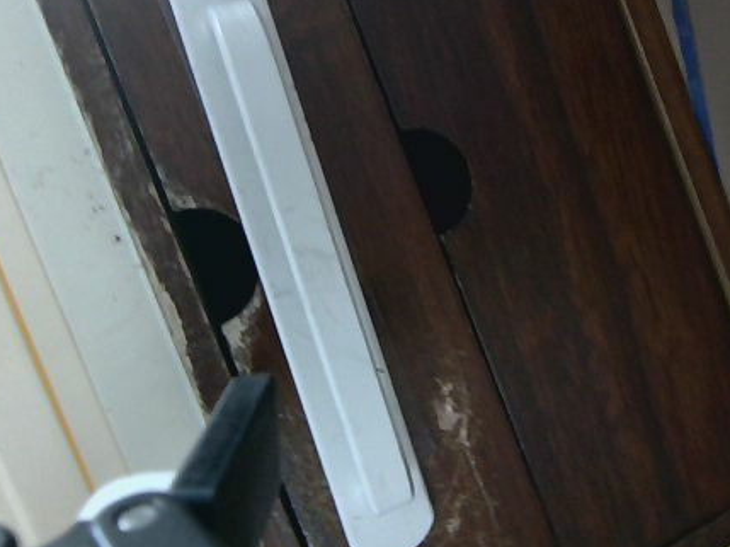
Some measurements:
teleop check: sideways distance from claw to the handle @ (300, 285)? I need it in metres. Left by 0.059 m.
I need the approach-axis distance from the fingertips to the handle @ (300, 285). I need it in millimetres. Approximately 73 mm.
